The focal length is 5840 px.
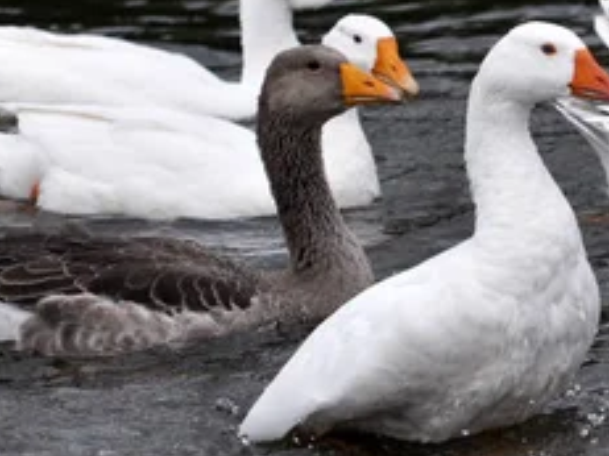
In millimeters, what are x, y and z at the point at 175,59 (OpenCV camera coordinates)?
(-668, -872, 30220)

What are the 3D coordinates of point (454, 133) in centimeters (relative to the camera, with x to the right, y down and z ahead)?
(77, -49, 2986)

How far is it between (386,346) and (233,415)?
1903mm

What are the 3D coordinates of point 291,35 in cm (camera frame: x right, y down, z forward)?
(-7, -101, 3060)

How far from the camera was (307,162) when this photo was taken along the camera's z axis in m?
23.9

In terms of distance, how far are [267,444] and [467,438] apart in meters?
0.68

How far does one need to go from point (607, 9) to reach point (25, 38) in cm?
317

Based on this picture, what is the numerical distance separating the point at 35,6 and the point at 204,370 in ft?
41.6

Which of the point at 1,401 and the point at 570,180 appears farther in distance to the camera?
the point at 570,180

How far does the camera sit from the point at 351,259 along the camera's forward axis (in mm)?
23674

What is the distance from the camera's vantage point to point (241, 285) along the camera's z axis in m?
23.2

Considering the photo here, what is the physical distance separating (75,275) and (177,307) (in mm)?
470

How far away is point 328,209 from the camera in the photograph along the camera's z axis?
938 inches

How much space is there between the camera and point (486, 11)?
3320 cm

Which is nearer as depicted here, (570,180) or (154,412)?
(154,412)

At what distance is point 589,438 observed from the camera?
1952 centimetres

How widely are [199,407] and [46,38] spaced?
945 cm

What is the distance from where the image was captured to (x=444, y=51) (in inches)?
1253

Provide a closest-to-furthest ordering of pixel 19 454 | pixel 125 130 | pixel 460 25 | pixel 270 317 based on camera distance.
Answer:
pixel 19 454 → pixel 270 317 → pixel 125 130 → pixel 460 25

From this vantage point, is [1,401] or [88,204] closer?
[1,401]

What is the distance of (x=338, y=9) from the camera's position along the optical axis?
1413 inches

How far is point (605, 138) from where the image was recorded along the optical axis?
27.1 meters

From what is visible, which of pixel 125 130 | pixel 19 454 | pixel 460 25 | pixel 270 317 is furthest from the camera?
pixel 460 25
